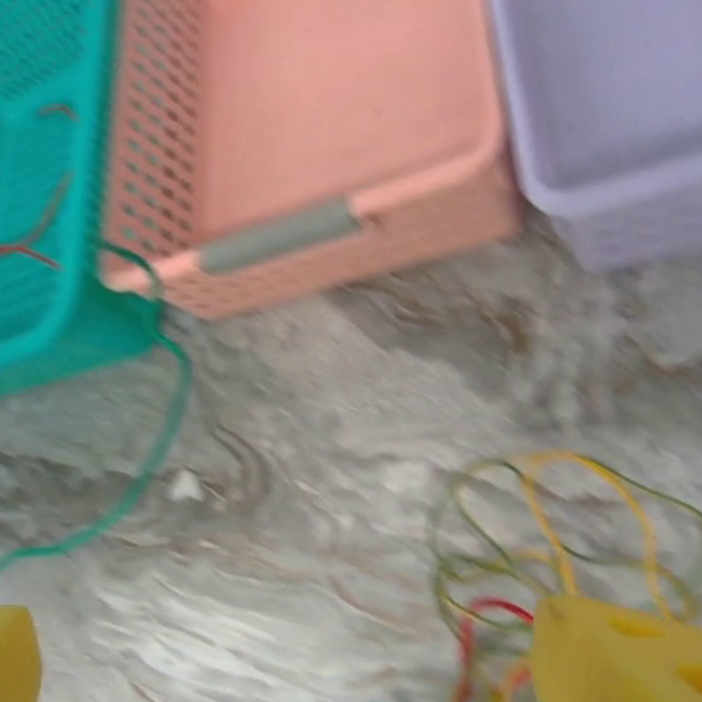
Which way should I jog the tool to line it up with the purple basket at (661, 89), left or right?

right

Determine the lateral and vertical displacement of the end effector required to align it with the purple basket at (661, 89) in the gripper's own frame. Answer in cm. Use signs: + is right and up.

+17.8, +6.4

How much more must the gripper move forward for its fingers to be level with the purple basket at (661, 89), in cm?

26.2

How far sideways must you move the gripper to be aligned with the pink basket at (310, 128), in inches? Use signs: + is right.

+0.8

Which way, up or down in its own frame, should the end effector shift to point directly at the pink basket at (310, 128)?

up

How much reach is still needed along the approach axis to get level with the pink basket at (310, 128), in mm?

368

